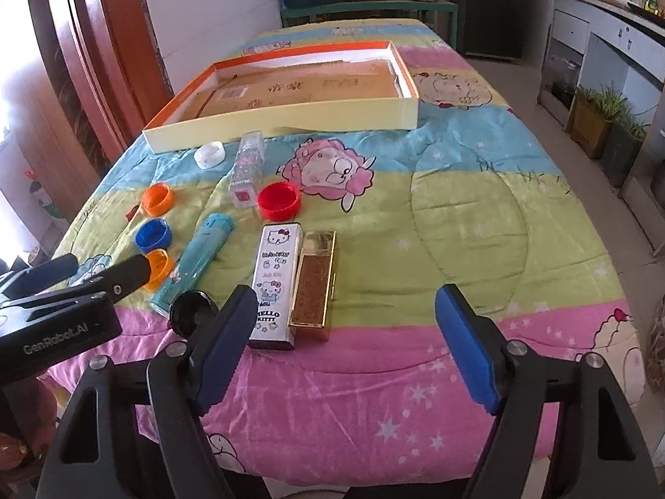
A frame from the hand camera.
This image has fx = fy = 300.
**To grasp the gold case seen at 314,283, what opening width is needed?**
19 mm, roughly.

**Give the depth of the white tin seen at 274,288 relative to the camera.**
152 mm.

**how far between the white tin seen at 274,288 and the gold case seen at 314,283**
It's about 23 mm.

